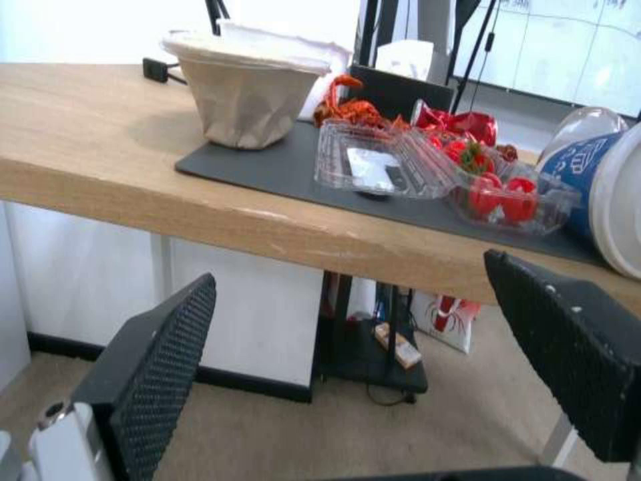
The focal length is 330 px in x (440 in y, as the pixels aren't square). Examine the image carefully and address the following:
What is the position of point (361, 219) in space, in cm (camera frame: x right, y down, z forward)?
(2.8, -1.5, 22.0)

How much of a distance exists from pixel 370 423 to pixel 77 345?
0.95 metres

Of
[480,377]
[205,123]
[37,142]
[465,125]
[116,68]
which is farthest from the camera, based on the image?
[480,377]

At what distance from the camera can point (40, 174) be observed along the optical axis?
193mm

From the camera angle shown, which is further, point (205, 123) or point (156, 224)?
point (205, 123)

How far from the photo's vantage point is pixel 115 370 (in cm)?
7.5

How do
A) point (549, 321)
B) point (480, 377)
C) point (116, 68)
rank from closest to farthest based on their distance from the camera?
point (549, 321) < point (116, 68) < point (480, 377)

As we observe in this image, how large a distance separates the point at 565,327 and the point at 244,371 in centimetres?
104.3

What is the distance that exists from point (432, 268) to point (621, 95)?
3109 millimetres

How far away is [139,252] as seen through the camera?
0.92 meters

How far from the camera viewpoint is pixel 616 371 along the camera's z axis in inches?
2.73

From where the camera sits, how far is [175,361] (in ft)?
0.30

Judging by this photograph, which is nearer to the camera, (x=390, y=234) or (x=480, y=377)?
(x=390, y=234)

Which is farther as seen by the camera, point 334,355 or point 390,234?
point 334,355

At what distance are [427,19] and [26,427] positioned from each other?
165.9 centimetres

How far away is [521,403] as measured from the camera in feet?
4.08

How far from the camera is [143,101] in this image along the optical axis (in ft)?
1.31

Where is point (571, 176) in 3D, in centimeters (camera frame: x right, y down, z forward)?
(19.7, -4.3, 25.2)

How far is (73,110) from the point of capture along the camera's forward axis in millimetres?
308

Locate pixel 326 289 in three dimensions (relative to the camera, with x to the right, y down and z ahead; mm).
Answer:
(22, 118, 1255)

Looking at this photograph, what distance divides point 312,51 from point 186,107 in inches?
6.97

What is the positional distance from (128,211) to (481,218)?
0.24 meters

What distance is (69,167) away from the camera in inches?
7.80
